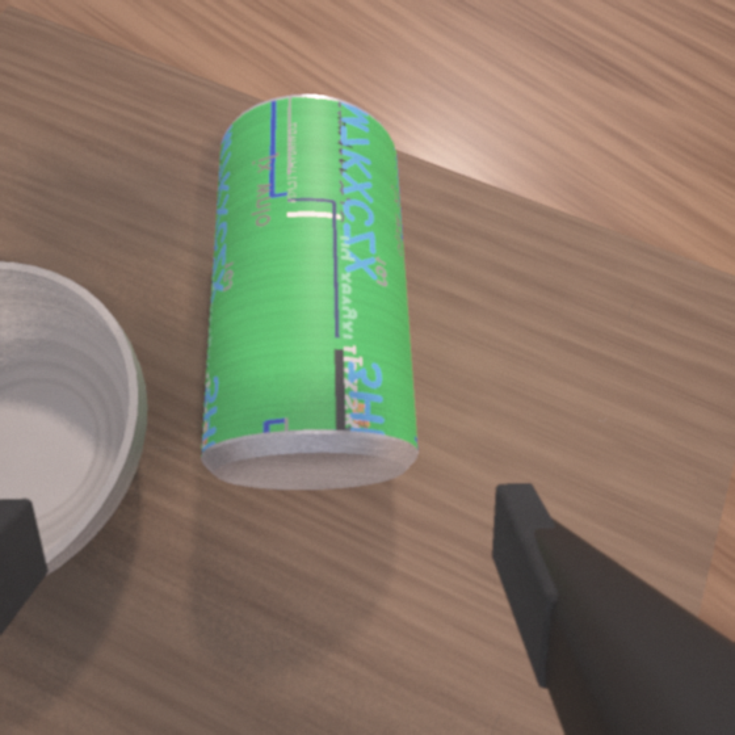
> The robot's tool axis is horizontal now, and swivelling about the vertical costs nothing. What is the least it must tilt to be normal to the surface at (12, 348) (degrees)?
Roughly 50 deg.
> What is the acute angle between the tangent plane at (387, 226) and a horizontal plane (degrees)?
Roughly 54 deg.
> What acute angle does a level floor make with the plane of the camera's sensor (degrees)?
Roughly 21 deg.
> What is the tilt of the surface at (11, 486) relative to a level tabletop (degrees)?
Roughly 0 deg.
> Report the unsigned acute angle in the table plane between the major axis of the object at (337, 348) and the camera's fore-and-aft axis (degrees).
Roughly 4 deg.
